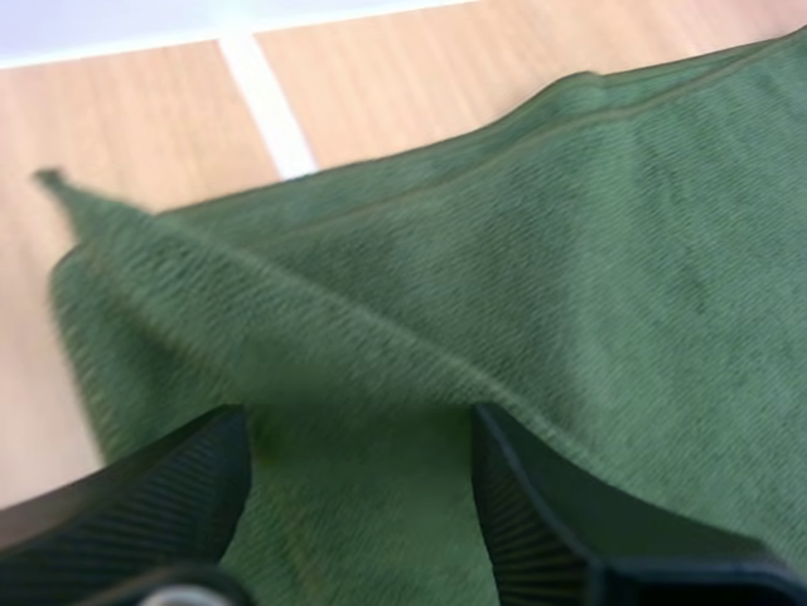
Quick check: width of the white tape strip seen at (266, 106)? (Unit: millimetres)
It measures about 14 millimetres.

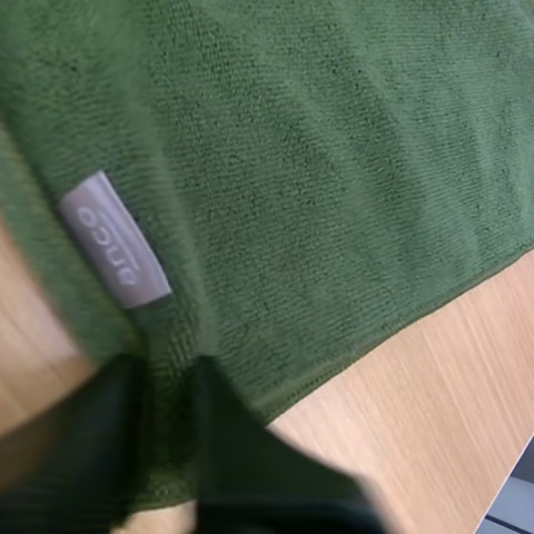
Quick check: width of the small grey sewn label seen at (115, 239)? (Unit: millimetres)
It measures about 15 millimetres.

